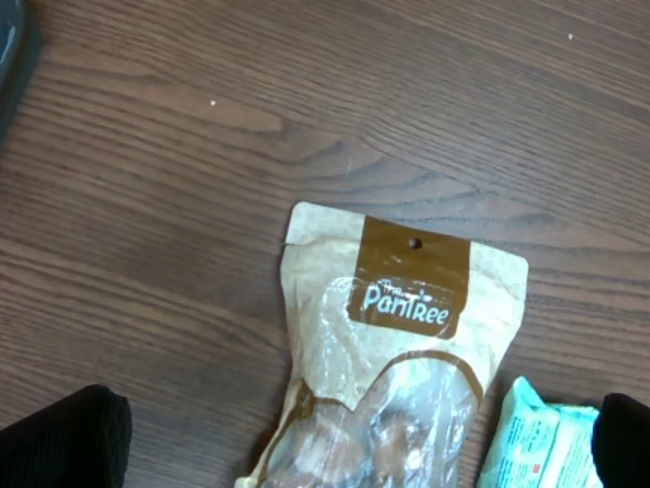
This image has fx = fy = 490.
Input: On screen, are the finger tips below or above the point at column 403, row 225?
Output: Below.
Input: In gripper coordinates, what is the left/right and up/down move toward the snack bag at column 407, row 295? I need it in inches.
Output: Right by 1.2 in; down by 3.2 in.
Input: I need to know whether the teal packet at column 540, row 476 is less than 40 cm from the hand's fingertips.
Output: Yes.
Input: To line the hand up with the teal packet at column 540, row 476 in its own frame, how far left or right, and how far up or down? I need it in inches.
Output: Right by 4.3 in; down by 7.1 in.
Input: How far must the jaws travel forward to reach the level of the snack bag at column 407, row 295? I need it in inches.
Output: 6.7 in.
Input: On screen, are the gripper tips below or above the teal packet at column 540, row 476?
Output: Above.
